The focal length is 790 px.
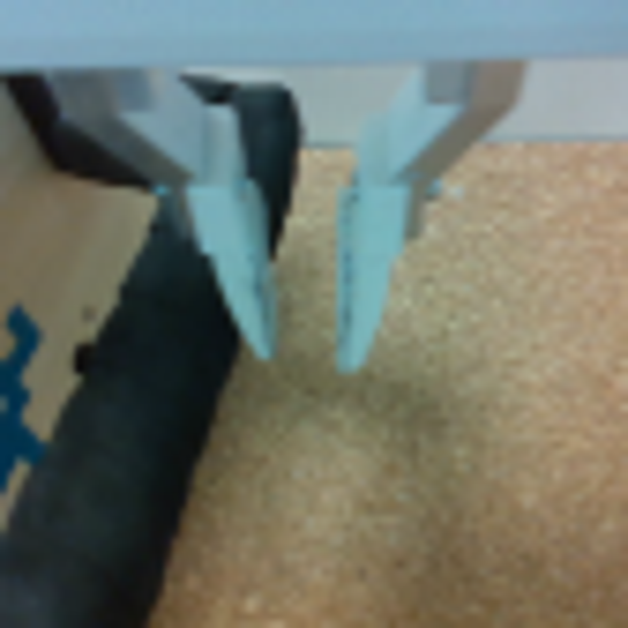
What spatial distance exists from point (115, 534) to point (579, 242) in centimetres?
23.6

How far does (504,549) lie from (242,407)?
12.5cm

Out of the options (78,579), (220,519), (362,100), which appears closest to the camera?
(78,579)

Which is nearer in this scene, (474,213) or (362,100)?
(474,213)

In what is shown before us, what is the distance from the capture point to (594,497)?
29.0 cm

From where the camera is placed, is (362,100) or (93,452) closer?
(93,452)

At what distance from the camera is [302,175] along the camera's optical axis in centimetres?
43.2

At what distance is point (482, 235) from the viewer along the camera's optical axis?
1.242 feet

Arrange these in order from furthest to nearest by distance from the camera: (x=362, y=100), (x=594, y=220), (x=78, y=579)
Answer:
1. (x=362, y=100)
2. (x=594, y=220)
3. (x=78, y=579)

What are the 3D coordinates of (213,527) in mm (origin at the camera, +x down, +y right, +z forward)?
(84, -43, 313)

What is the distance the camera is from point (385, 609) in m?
0.28

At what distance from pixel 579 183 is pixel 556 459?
0.15 meters

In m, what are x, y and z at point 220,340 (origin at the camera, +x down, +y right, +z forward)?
(0.011, -0.043, 0.332)

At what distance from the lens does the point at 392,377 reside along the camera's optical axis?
340 millimetres

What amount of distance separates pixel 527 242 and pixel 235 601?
20.5 cm

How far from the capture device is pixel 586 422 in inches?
12.14

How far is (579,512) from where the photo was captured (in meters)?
0.29

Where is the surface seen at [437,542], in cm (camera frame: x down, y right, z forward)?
(8.4, 4.3, 29.2)

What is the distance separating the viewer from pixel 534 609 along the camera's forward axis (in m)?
0.27

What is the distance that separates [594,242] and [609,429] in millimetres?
97

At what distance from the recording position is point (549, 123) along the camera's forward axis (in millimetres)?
415

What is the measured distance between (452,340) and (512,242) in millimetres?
62
